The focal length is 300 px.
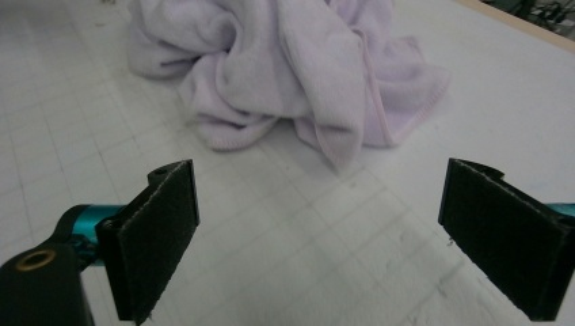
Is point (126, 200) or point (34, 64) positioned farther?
point (34, 64)

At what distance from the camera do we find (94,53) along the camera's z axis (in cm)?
27.4

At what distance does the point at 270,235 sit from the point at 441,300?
9.5cm

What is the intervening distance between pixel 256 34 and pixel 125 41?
18.4 cm

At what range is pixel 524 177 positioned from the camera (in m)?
0.198

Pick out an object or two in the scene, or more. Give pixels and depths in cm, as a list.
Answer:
- towel (299,67): 16.7 cm

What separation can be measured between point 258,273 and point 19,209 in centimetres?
14.9

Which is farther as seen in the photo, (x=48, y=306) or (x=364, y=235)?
(x=364, y=235)

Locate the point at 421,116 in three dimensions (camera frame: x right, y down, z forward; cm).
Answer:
(10.4, -3.6, 22.8)

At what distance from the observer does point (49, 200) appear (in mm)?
180

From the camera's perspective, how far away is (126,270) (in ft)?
0.202

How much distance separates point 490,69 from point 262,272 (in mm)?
270

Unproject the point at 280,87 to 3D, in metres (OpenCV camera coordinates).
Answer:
(-0.004, -0.047, 0.184)

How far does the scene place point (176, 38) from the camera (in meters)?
0.209

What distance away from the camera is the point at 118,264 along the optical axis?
2.41 inches

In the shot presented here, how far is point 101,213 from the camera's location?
0.236 feet

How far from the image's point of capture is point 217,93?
7.92 inches
